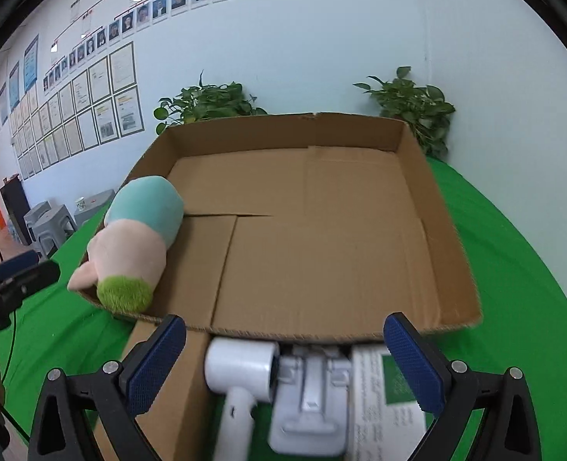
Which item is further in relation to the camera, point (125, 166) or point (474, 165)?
point (125, 166)

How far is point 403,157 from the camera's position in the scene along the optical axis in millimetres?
406

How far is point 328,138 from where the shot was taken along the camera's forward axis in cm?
44.7

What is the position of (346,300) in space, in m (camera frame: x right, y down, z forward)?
(0.069, 0.076, 0.246)

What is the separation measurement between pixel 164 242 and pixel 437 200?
1.178ft

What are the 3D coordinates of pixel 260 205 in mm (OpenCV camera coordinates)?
(-35, -37, 354)

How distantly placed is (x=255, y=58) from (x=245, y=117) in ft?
2.971

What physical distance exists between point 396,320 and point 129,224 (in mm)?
265

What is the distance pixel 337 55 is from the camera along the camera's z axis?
0.949m

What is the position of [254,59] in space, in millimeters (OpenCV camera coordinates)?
(-154, -905, 1016)

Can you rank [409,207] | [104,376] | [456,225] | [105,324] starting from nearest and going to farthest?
[104,376], [105,324], [409,207], [456,225]

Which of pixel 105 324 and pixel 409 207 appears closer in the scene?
pixel 105 324

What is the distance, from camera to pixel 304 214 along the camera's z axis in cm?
33.8

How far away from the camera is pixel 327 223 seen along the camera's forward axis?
32.5 cm

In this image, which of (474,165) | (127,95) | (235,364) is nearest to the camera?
(235,364)

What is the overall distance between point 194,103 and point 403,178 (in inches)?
41.93

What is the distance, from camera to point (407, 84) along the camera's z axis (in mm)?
828

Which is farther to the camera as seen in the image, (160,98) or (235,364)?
(160,98)

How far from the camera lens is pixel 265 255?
292 mm

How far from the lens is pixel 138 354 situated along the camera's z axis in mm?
66

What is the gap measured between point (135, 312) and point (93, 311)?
6.62 inches

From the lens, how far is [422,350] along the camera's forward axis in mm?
69

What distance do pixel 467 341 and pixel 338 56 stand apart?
1259 millimetres
